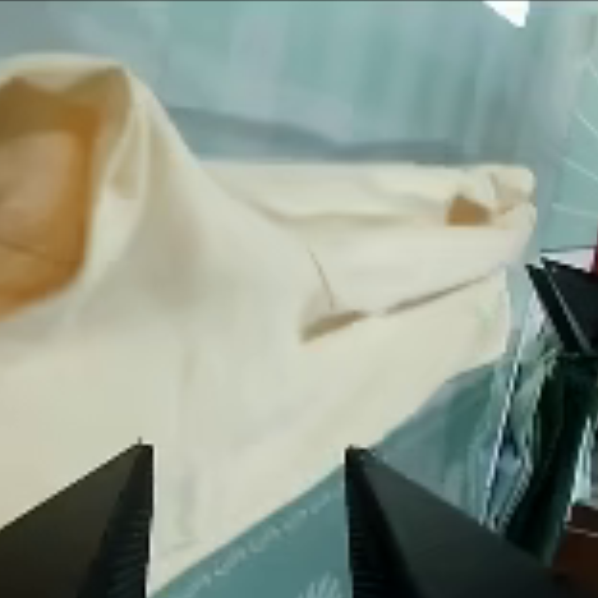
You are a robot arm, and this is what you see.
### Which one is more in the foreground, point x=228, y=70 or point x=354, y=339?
point x=228, y=70

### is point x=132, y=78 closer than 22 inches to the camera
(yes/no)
yes

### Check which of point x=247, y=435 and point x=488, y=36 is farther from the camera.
point x=488, y=36

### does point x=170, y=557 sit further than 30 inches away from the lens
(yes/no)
no

